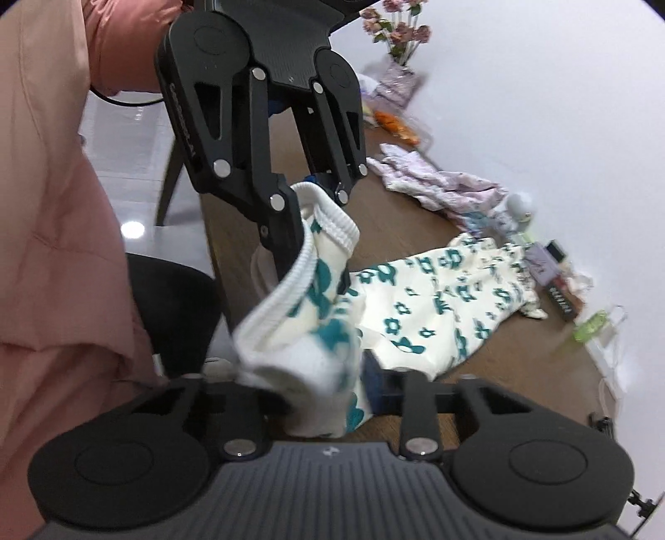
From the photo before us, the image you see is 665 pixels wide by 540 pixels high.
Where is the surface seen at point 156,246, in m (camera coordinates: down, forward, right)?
(-0.129, 1.007, -0.661)

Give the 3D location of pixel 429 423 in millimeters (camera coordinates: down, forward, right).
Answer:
(34, 66, 23)

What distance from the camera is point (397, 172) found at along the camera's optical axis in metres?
0.534

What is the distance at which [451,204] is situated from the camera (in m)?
0.515

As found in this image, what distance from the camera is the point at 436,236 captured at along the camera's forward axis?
0.443 m

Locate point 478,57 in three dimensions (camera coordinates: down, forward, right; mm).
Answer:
(-782, 785, 500)

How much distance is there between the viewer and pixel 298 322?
11.2 centimetres

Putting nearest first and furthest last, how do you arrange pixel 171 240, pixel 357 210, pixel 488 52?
pixel 357 210
pixel 488 52
pixel 171 240

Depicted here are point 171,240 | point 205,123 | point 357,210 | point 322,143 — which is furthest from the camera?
point 171,240

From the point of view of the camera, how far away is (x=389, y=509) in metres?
0.038

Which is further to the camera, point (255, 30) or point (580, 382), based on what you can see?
point (580, 382)

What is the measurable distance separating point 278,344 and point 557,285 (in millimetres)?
728

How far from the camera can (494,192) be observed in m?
0.509

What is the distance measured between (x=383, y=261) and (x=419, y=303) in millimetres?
66

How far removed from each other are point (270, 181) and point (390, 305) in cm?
15.5

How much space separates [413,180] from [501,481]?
1.767 ft

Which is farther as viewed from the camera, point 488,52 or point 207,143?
point 488,52

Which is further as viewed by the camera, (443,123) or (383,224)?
(443,123)

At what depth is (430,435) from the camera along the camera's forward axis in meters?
0.060

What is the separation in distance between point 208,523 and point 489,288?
14.92 inches

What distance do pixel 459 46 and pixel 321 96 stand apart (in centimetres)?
113.9

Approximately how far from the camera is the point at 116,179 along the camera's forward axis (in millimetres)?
1097

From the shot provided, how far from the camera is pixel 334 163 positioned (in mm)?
151
